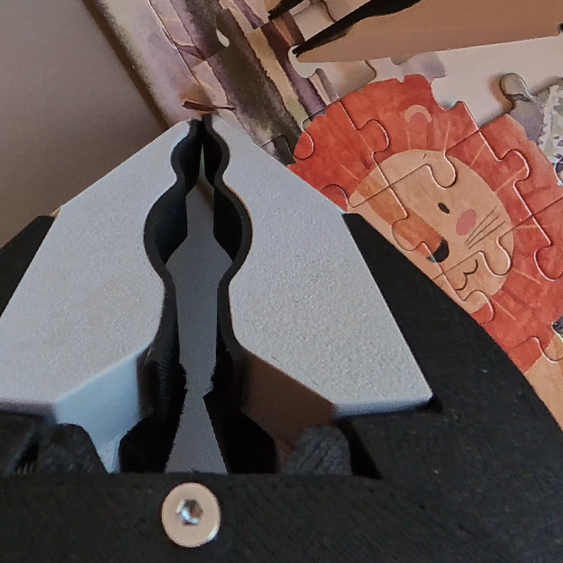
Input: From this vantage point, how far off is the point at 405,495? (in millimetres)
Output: 61
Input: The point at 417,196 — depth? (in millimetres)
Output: 164
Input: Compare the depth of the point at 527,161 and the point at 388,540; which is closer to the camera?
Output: point at 388,540
